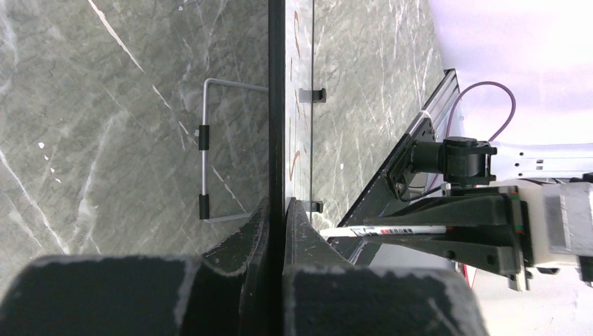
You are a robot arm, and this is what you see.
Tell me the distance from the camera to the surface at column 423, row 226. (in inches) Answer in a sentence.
From the viewpoint of this photo, the surface at column 423, row 226 is 10.8 in away.

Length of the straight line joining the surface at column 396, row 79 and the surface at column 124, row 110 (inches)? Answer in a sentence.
The distance separating the surface at column 396, row 79 and the surface at column 124, row 110 is roughly 18.8 in.

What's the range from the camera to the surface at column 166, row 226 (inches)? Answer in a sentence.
Judging by eye, the surface at column 166, row 226 is 11.9 in from the camera.

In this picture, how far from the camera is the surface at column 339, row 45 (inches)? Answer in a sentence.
Along the camera's viewing axis, the surface at column 339, row 45 is 17.9 in out.

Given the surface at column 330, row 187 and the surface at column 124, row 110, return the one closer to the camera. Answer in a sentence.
Checking the surface at column 330, row 187 against the surface at column 124, row 110, the one with less depth is the surface at column 124, row 110.

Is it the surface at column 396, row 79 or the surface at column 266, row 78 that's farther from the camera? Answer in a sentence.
Comparing how far the surface at column 396, row 79 and the surface at column 266, row 78 are from the camera, the farther is the surface at column 396, row 79.

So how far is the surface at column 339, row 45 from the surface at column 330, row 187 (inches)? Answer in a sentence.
The distance of the surface at column 339, row 45 from the surface at column 330, row 187 is about 8.5 in.

